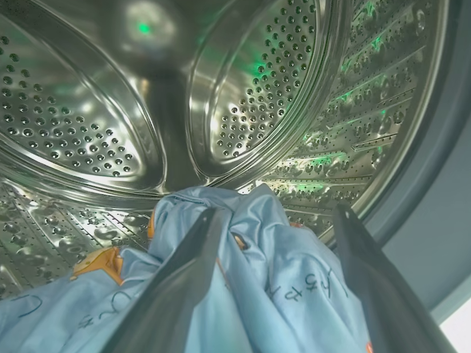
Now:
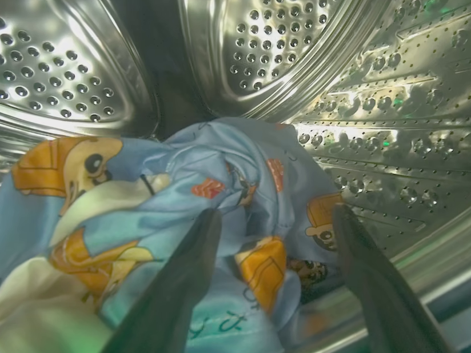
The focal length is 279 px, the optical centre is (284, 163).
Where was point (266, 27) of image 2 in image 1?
[242, 117]
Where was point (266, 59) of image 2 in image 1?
[242, 136]
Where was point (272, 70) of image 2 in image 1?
[246, 143]
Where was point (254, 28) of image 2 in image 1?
[234, 117]
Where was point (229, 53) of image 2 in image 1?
[216, 133]
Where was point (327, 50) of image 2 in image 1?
[284, 132]
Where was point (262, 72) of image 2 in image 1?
[239, 145]
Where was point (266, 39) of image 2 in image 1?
[242, 124]
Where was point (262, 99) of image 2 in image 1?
[238, 163]
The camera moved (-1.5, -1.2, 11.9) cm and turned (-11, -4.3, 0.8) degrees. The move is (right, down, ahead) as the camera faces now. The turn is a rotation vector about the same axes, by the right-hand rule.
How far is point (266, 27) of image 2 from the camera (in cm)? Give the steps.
Same point in image 1: (242, 117)
Lens distortion: small
Corrected for the turn = (242, 117) rotated by (11, 4.3, -0.8) degrees = (261, 61)
Shift in y = 61 − 27 = 34 px
Pixels from centre = 61 − 163 = -102 px
Depth = (focal length × move down − pixels from centre × move ahead) ÷ shift = (279 × (-1.2) − (-102) × 11.9) ÷ 34 = (-334.8 − (-1213.8)) ÷ 34 = 879 ÷ 34 = 25.9 cm
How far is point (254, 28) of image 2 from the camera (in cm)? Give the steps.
Same point in image 1: (234, 117)
Lens distortion: small
Corrected for the turn = (234, 117) rotated by (11, 4.3, -0.8) degrees = (252, 61)
Shift in y = 61 − 28 = 33 px
Pixels from centre = 61 − 163 = -102 px
Depth = (focal length × move down − pixels from centre × move ahead) ÷ shift = (279 × (-1.2) − (-102) × 11.9) ÷ 33 = (-334.8 − (-1213.8)) ÷ 33 = 879 ÷ 33 = 26.6 cm
